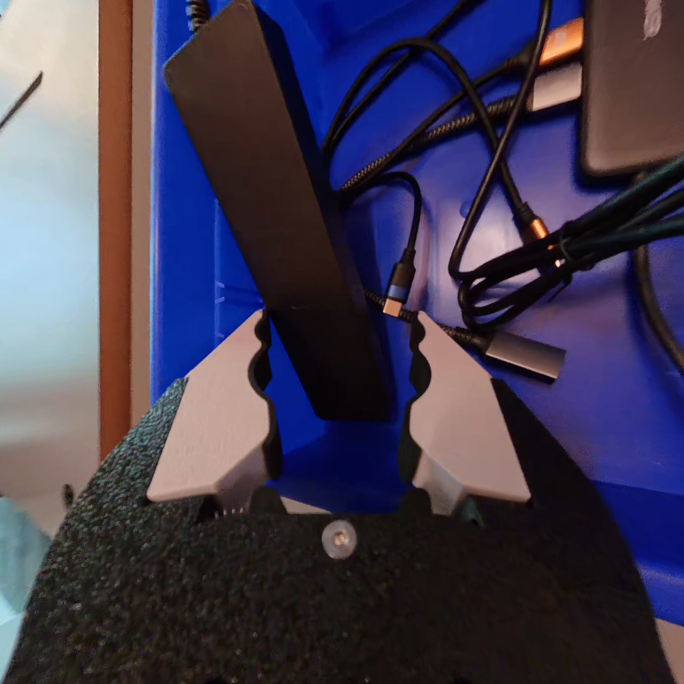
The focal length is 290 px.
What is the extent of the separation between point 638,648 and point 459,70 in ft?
0.677

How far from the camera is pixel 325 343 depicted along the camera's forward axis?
141mm

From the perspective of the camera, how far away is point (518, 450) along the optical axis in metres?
0.070

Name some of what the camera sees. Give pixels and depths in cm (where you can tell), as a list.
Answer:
- blue band (398, 292)
- grey metal plug (525, 357): 12.7 cm
- blue bin (342, 463): 15.2 cm
- long black hub (259, 207): 11.9 cm

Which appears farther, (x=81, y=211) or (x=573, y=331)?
(x=81, y=211)

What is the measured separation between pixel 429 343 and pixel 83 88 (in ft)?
1.558

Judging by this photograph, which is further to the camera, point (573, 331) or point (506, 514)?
point (573, 331)

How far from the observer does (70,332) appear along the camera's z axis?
0.335 m

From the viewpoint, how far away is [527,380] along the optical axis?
13.7 cm

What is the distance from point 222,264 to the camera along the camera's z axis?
133 millimetres

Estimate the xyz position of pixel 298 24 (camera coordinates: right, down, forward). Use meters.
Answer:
(-0.026, -0.192, 0.174)

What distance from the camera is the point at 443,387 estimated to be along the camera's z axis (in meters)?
0.088

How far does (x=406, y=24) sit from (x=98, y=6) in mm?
362

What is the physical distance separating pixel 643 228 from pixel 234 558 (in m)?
0.118

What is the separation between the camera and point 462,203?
153mm

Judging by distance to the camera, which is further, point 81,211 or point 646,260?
point 81,211

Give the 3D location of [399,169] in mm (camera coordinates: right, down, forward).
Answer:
(33, -100, 167)

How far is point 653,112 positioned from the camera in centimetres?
10.9
